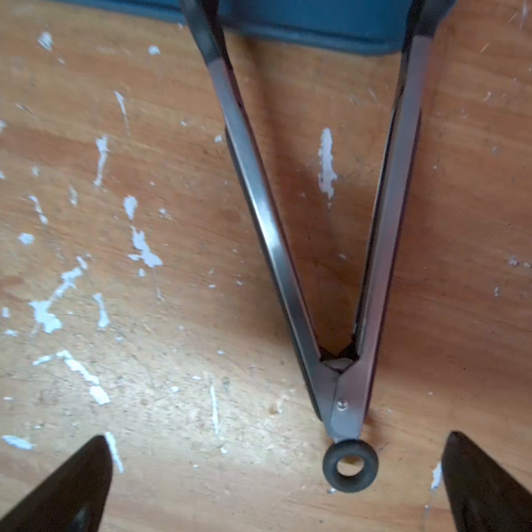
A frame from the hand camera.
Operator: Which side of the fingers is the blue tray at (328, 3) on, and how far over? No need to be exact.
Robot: 2 centimeters right
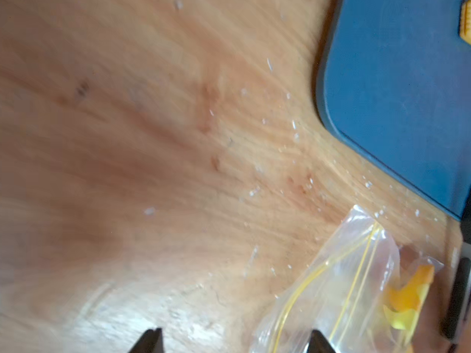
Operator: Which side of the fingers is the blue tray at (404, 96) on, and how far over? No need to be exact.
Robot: 15 centimeters right
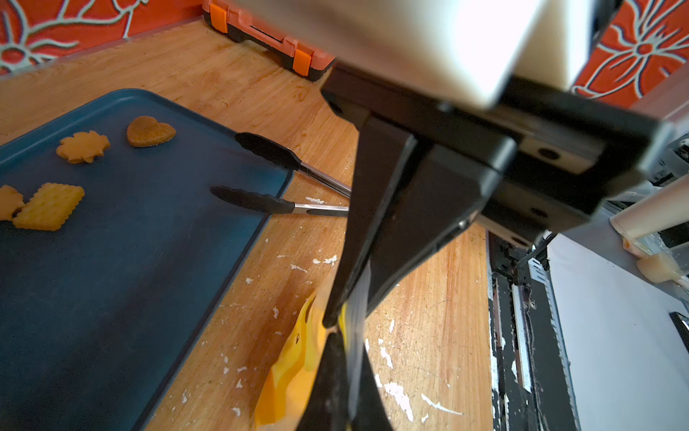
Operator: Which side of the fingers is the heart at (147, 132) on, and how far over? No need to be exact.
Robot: 26 centimeters left
